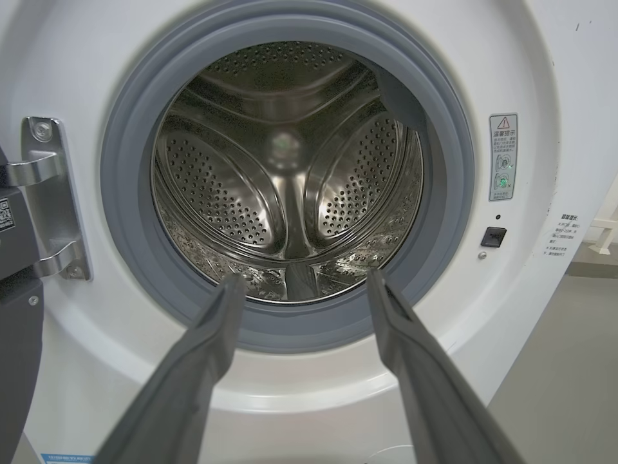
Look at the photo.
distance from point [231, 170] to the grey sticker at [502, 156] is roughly 0.46 m
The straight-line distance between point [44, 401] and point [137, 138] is 0.31 m.
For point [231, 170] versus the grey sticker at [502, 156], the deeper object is point [231, 170].
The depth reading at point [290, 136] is 0.57 m.
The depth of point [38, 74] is 0.22 m.
